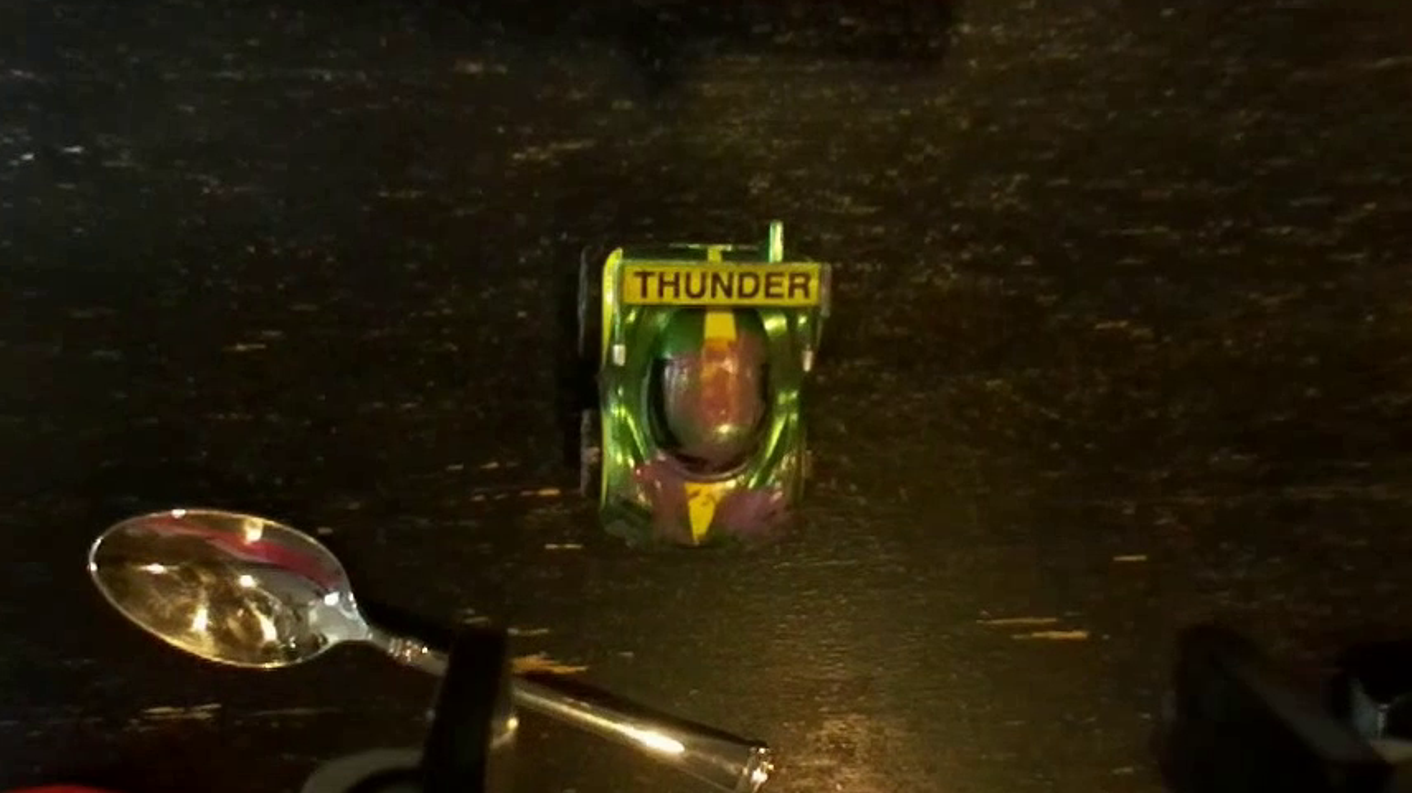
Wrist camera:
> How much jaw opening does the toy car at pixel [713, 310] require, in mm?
roughly 50mm
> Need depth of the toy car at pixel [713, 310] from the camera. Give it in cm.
roughly 29cm
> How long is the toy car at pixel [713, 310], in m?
roughly 0.08m
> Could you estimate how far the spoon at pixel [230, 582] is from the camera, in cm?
roughly 32cm
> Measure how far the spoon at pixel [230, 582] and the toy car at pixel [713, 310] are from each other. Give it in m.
roughly 0.14m
